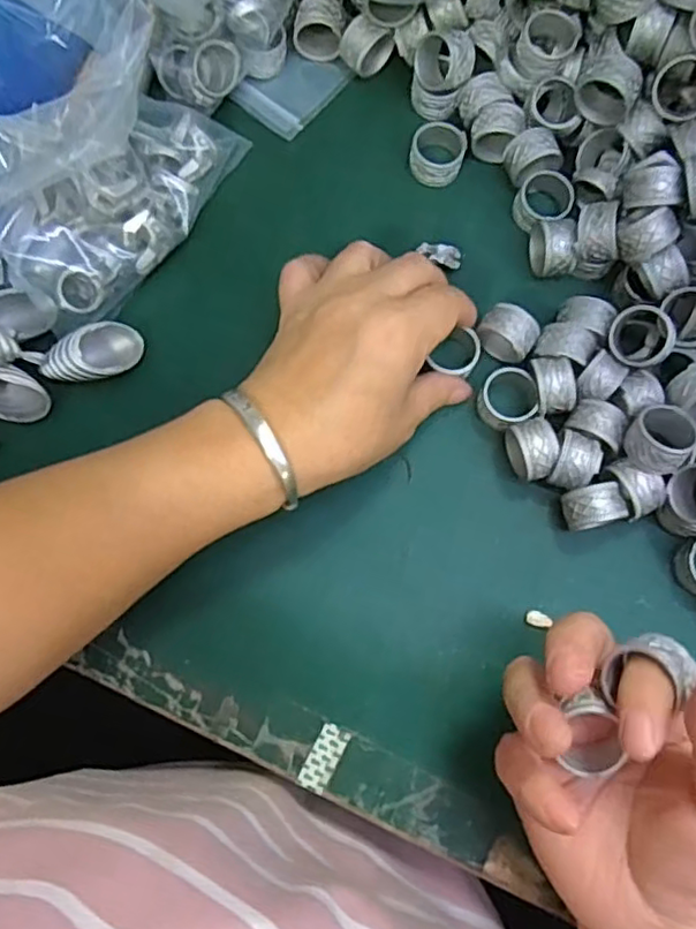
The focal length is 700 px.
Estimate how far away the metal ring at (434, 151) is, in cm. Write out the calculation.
Opposite edges: (438, 122), (438, 188)
True size ~ 3.5 cm
Apparent size = 188 - 122 = 66 px
Distance from the camera = focal length * true size / apparent size = 700 * 3.5 / 66 = 37.1 cm
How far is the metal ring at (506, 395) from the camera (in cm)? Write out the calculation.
Opposite edges: (503, 366), (503, 431)
True size ~ 3.1 cm
Apparent size = 431 - 366 = 65 px
Distance from the camera = focal length * true size / apparent size = 700 * 3.1 / 65 = 33.4 cm
